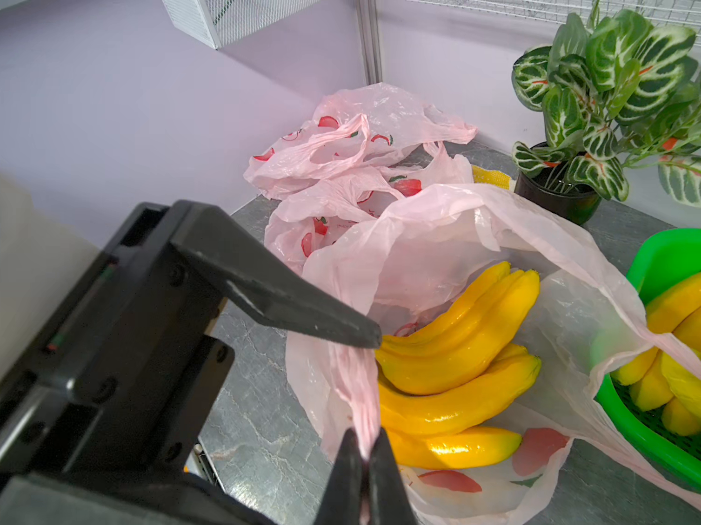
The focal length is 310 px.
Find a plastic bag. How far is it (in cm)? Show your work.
Location: (387, 134)
Endpoints: (249, 163), (434, 107)
Size in pixels = sqrt((434 - 249)^2 + (163 - 107)^2) = 193 px
Physical size ≈ 39.5 cm
Distance from the camera = focal length * physical size / size in pixels = 310 * 39.5 / 193 = 63.4 cm
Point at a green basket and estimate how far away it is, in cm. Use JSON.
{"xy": [679, 252], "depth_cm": 37.6}
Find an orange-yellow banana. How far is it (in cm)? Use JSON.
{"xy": [446, 370], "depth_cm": 28.9}
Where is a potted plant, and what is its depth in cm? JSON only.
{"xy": [614, 88], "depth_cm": 24.8}
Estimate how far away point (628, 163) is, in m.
0.284
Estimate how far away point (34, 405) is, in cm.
7.1
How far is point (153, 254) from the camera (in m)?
0.092
